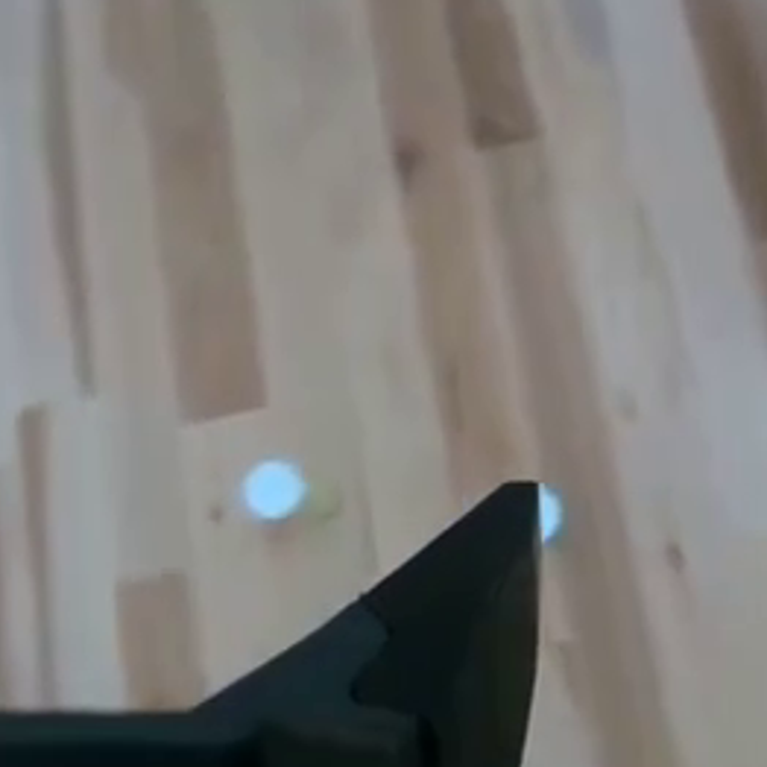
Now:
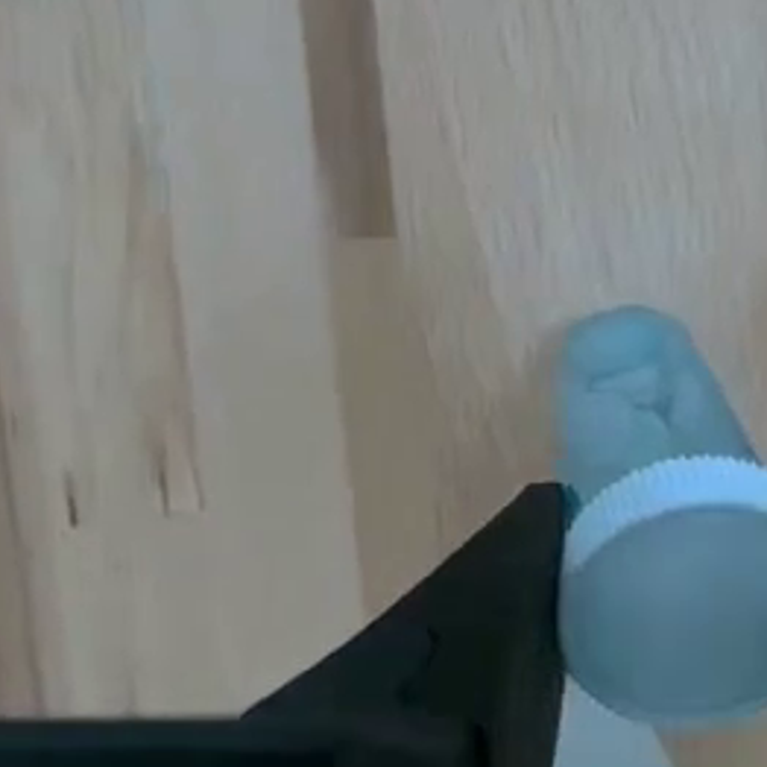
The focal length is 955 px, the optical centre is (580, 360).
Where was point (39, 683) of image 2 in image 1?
[620, 514]
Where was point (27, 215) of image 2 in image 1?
[586, 251]
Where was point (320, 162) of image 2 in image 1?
[738, 200]
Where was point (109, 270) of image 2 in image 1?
[632, 274]
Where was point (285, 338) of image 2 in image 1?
[733, 298]
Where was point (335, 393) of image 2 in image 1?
out of view
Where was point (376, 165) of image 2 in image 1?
out of view
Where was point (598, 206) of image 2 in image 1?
out of view
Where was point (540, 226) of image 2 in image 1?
out of view
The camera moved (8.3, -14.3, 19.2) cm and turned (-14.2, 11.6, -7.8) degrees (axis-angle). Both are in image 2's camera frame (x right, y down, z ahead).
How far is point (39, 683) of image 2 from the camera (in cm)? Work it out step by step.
Same point in image 1: (620, 514)
Lens distortion: small
With the camera's turn undone = (620, 514) rotated by (14.2, -11.6, 7.8) degrees = (420, 267)
Parallax in y = 267 - 683 = -416 px
Pixels from centre = 267 - 360 = -93 px
Depth = (focal length * move down - pixels from centre * move ahead) / parallax = (955 * (-14.3) - (-93) * 19.2) / (-416) = (-13656.5 - (-1785.6)) / (-416) = -11870.9 / (-416) = 28.5 cm
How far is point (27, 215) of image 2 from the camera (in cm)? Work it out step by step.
Same point in image 1: (586, 251)
Lens distortion: small
With the camera's turn undone = (586, 251) rotated by (14.2, -11.6, 7.8) degrees = (417, -18)
Parallax in x = 417 - 27 = 390 px
Pixels from centre = 417 - 580 = -163 px
Depth = (focal length * move right - pixels from centre * move ahead) / parallax = (955 * 8.3 - (-163) * 19.2) / 390 = (7926.5 - (-3129.6)) / 390 = 11056.1 / 390 = 28.3 cm
